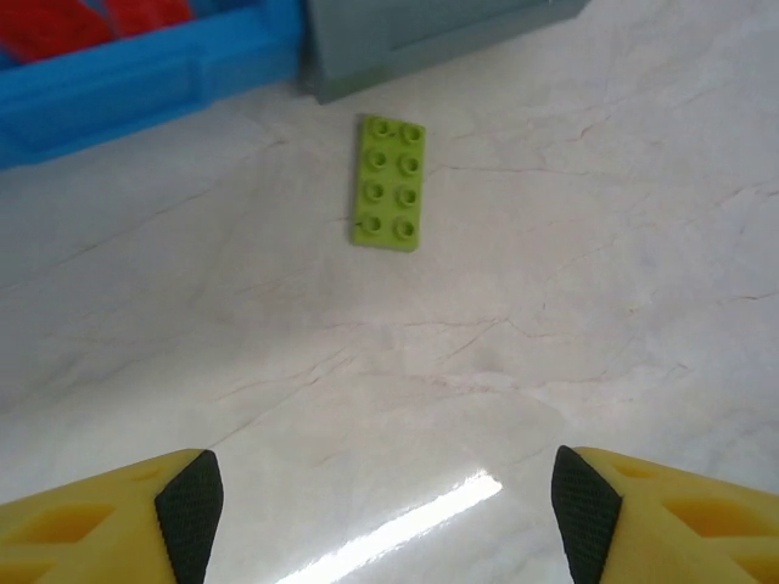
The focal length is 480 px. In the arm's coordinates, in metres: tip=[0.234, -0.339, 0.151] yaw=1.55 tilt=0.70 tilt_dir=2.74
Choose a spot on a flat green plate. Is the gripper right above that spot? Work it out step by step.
Flat green plate: pixel (390, 183)
Where the gripper would land: (300, 423)
Error right in the picture ≈ 0.038 m
Error up in the picture ≈ 0.112 m
Picture right, in the arm's axes = (cos(yaw), sin(yaw)) = (cos(1.55), sin(1.55)) = (0.021, 1.000)
Picture up, in the arm's axes = (-sin(yaw), cos(yaw)) = (-1.000, 0.021)
Move = error right × picture right + error up × picture up = 0.038 × (0.021, 1.000) + 0.112 × (-1.000, 0.021) = (-0.111, 0.040) m
Goal = tip + move = (0.234, -0.339) + (-0.111, 0.040) = (0.123, -0.299) m
Distance to move = √((-0.111)² + 0.040²) = 0.118 m
Lined up (within 0.02 m)? 0.118 ≥ 0.02, so no
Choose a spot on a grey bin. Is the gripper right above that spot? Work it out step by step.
Grey bin: pixel (426, 38)
Where the gripper would land: (300, 423)
Error right in the picture ≈ 0.042 m
Error up in the picture ≈ 0.162 m
Picture right, in the arm's axes = (cos(yaw), sin(yaw)) = (cos(1.55), sin(1.55)) = (0.021, 1.000)
Picture up, in the arm's axes = (-sin(yaw), cos(yaw)) = (-1.000, 0.021)
Move = error right × picture right + error up × picture up = 0.042 × (0.021, 1.000) + 0.162 × (-1.000, 0.021) = (-0.161, 0.045) m
Goal = tip + move = (0.234, -0.339) + (-0.161, 0.045) = (0.073, -0.294) m
Distance to move = √((-0.161)² + 0.045²) = 0.167 m
Lined up (within 0.02 m)? 0.167 ≥ 0.02, so no
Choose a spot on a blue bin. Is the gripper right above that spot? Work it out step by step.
Blue bin: pixel (146, 74)
Where the gripper would land: (300, 423)
Error right in the picture ≈ -0.064 m
Error up in the picture ≈ 0.124 m
Picture right, in the arm's axes = (cos(yaw), sin(yaw)) = (cos(1.55), sin(1.55)) = (0.021, 1.000)
Picture up, in the arm's axes = (-sin(yaw), cos(yaw)) = (-1.000, 0.021)
Move = error right × picture right + error up × picture up = -0.064 × (0.021, 1.000) + 0.124 × (-1.000, 0.021) = (-0.125, -0.061) m
Goal = tip + move = (0.234, -0.339) + (-0.125, -0.061) = (0.109, -0.400) m
Distance to move = √((-0.125)² + (-0.061)²) = 0.139 m
Lined up (within 0.02 m)? 0.139 ≥ 0.02, so no
